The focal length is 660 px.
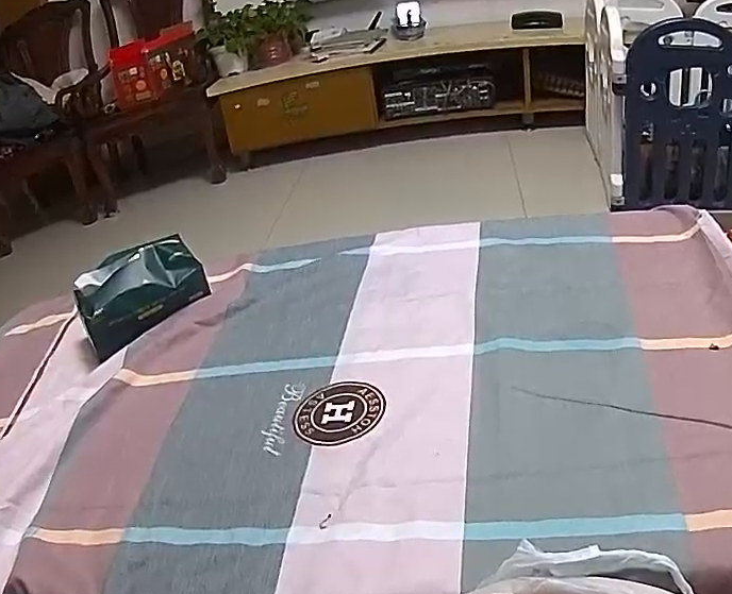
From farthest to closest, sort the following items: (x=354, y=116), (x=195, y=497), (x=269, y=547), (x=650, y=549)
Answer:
(x=354, y=116) → (x=195, y=497) → (x=269, y=547) → (x=650, y=549)

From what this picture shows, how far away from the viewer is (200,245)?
2234mm

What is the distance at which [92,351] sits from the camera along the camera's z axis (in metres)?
0.77

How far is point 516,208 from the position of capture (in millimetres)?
1965

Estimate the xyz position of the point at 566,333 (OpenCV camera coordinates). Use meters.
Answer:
(0.188, 0.032, 0.597)

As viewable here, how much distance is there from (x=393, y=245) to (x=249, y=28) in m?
2.06

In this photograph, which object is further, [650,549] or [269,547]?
[269,547]

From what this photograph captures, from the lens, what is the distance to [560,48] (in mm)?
2401

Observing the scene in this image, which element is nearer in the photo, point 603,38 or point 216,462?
point 216,462

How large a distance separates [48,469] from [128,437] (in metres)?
0.09

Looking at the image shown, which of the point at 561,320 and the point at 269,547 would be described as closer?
the point at 269,547

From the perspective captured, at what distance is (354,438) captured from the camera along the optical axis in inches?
21.14

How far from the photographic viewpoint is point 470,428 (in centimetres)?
51.5

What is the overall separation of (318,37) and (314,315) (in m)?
2.33

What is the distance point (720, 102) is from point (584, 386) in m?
1.40

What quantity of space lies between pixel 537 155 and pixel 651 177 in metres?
0.65

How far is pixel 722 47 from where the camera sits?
1.46 metres

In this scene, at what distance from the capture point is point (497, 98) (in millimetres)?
2517

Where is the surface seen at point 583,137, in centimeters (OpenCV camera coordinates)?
(80.2, -64.4, 240.2)

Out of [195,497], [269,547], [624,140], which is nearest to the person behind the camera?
[269,547]

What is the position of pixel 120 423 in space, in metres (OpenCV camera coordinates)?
(-0.256, 0.115, 0.634)

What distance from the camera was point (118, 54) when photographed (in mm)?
2489

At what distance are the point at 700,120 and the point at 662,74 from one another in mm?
175
